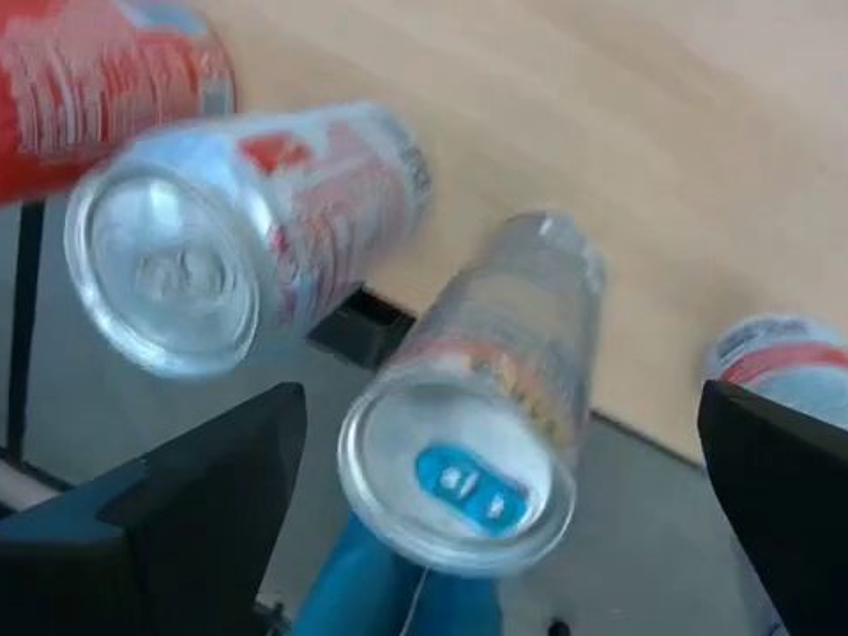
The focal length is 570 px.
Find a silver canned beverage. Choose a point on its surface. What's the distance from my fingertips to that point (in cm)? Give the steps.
Where the fingertips would meet: at (509, 416), depth ≈ 10.9 cm
Silver canned beverage: at (235, 223), depth ≈ 13.0 cm
Ahead = object depth − fingertip depth = 13.0 − 10.9 = 2.1 cm
Right of the fingertips ≈ -6.0 cm
Down from the fingertips ≈ -4.0 cm
Distance = √(ahead² + right² + down²) = √(2.1² + (-6.0)² + (-4.0)²) = 7.5 cm
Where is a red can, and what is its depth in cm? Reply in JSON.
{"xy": [34, 78], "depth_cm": 15.5}
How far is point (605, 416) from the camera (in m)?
0.283
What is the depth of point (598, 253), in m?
0.234
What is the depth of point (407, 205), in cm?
20.5
